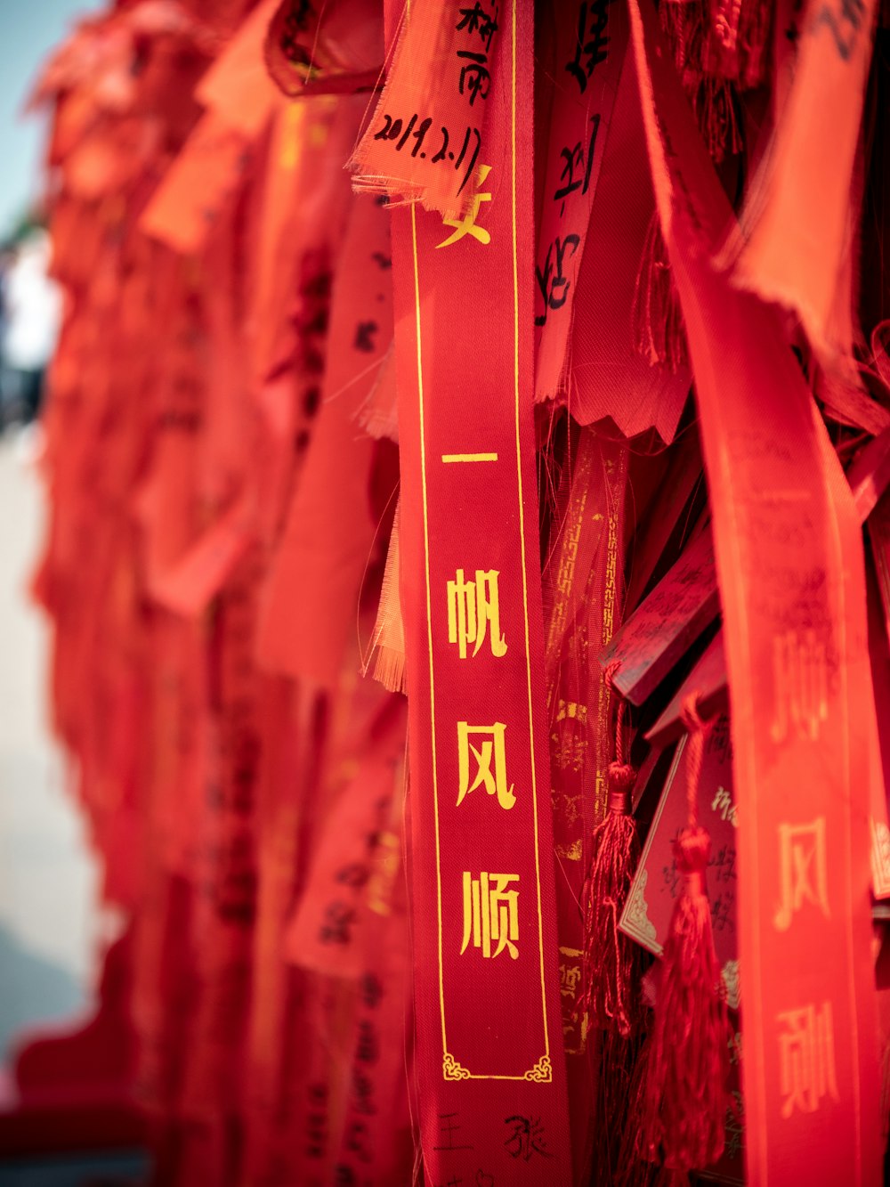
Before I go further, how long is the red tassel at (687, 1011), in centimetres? 16.5
